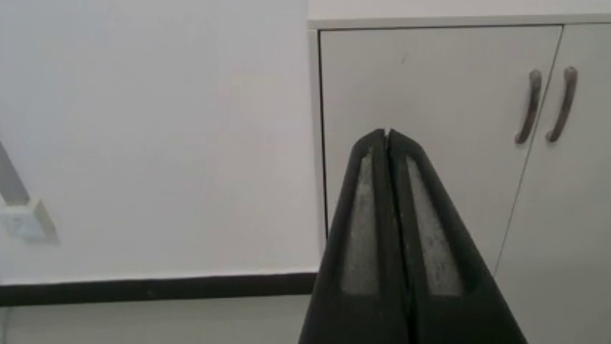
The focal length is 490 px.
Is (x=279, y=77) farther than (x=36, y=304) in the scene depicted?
No

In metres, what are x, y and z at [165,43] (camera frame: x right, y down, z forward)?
(-0.197, -0.182, 0.705)

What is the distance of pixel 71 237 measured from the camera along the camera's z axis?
94.4 centimetres

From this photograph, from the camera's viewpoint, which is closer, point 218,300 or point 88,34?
point 88,34

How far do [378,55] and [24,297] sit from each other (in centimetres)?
94.4

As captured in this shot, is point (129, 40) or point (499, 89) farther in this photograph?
point (129, 40)

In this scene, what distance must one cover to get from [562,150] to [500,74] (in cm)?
13.0

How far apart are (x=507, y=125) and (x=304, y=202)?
0.453 metres

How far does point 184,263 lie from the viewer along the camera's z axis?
0.989 metres

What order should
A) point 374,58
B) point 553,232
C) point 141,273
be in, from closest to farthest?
point 374,58 < point 553,232 < point 141,273

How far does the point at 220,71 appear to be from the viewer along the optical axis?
731 millimetres

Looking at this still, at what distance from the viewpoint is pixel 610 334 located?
0.722 metres

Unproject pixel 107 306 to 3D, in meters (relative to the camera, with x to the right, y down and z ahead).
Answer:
(-0.406, 0.277, 1.040)

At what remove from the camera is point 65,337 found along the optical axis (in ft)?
3.278

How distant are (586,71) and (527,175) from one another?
13.2 cm

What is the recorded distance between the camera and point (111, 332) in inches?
39.30

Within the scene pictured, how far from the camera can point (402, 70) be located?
0.446 metres

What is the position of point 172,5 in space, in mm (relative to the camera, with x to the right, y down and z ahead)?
(-178, -226, 671)

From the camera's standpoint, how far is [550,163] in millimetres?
520

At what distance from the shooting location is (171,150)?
81.8 cm

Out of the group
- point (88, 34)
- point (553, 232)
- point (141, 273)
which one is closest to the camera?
point (553, 232)

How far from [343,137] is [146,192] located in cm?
50.2

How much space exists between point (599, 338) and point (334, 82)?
633 millimetres
